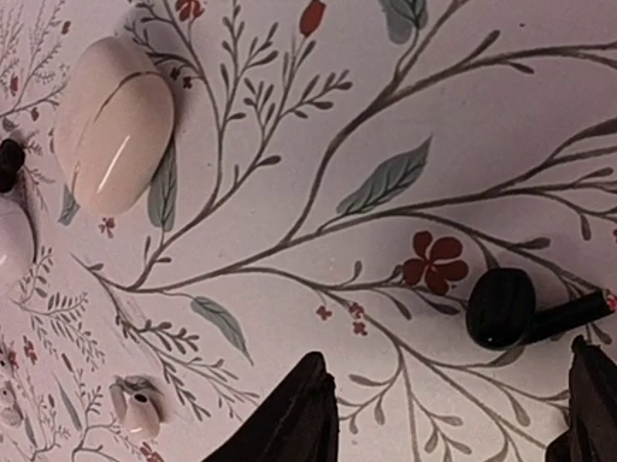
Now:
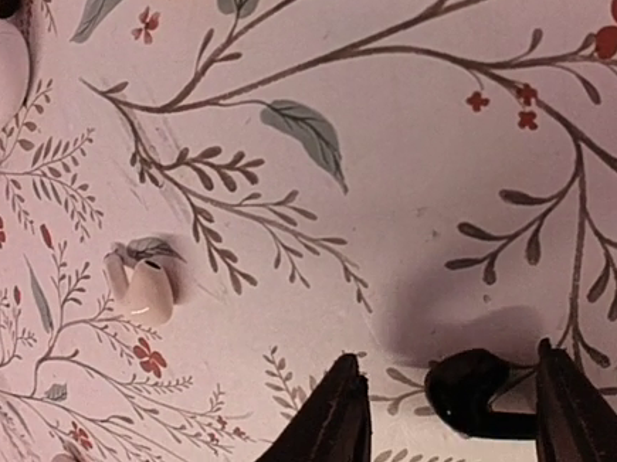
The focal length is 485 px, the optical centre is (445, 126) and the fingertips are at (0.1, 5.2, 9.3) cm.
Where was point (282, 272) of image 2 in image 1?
[224, 411]
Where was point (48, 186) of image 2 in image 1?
[63, 327]
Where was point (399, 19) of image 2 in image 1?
[264, 247]
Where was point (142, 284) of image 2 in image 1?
[133, 413]
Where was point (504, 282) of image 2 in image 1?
[364, 433]
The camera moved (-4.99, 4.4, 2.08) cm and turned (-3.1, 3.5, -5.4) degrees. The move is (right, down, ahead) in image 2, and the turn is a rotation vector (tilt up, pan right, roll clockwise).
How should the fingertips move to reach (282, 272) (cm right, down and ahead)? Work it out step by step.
Same point in image 1: (224, 411)
Lens distortion: too large to triangulate
Depth ≈ 10.8 cm
Right of the camera ≈ -3.9 cm
Down from the camera ≈ 3.5 cm
From the fingertips = (right, down, depth) − fingertips = (-3.9, 3.5, 10.8) − (0.1, 5.2, 9.3) = (-4.0, -1.7, 1.5) cm
Would the fingertips close on that exact spot? no
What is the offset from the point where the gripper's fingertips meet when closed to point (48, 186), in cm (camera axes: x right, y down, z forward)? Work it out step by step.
Same point in image 1: (63, 327)
Lens distortion: too large to triangulate
Depth ≈ 13.0 cm
Right of the camera ≈ -14.0 cm
Down from the camera ≈ 2.1 cm
From the fingertips = (right, down, depth) − fingertips = (-14.0, 2.1, 13.0) − (0.1, 5.2, 9.3) = (-14.1, -3.1, 3.7) cm
Would the fingertips close on that exact spot? no
